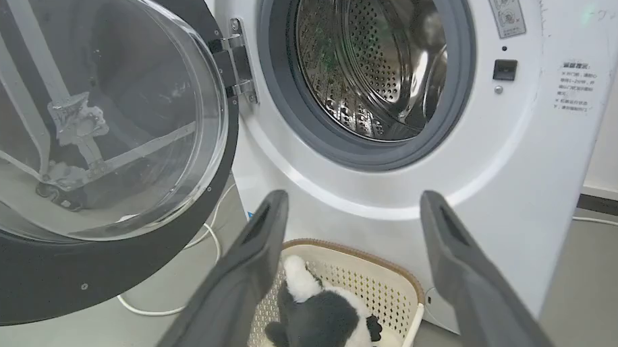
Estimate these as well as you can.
* **farther from lens, the big white front-loading washing machine located at (523,164) or the steel drum located at (374,57):** steel drum
* **measured distance the big white front-loading washing machine located at (523,164) to point (454,145) (centimetres):** 9
* **point (587,183) depth from viewpoint (centimetres):** 76
* **which nearer point (253,35) vs point (454,145):** point (454,145)
* **point (585,341) z-depth (centimetres):** 52
* **depth reading for point (387,324) (centimetres):** 59
* **measured depth of point (339,27) (centimetres):** 66
* **Euclidean point (587,183)–the steel drum located at (374,57) (centimetres):** 63
